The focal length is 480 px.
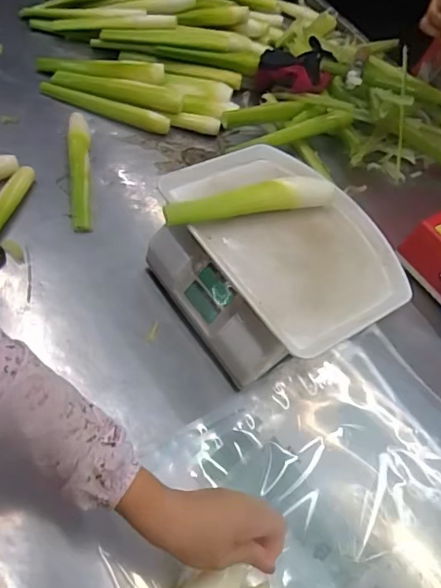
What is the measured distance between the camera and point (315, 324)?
55.2 centimetres

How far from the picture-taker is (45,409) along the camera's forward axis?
37.5 cm

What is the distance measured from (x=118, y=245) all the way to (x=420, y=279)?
17.81 inches

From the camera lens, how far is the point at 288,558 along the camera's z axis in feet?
1.606

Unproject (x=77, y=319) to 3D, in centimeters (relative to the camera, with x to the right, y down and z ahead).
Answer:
(-18.8, 3.5, 61.7)

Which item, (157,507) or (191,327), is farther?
(191,327)

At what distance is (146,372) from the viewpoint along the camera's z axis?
1.969 ft

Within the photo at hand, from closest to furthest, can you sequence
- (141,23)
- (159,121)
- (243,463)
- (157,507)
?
(157,507), (243,463), (159,121), (141,23)

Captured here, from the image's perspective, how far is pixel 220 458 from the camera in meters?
0.554

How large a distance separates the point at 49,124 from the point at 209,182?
0.342 metres

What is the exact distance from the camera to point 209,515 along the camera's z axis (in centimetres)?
39.6

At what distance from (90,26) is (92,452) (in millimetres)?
851

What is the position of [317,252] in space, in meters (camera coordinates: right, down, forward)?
(0.116, -0.048, 0.612)

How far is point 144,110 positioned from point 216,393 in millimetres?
517

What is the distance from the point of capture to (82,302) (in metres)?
0.633

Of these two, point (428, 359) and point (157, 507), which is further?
point (428, 359)

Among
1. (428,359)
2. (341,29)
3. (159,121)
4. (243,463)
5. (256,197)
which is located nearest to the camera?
(243,463)

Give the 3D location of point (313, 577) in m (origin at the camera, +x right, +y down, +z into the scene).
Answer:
(0.094, 0.290, 0.480)

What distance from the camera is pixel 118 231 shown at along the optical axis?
28.48 inches

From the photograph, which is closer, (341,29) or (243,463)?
(243,463)

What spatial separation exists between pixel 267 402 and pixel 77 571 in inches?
11.32

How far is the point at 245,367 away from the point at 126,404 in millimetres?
151

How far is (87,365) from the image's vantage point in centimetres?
58.3
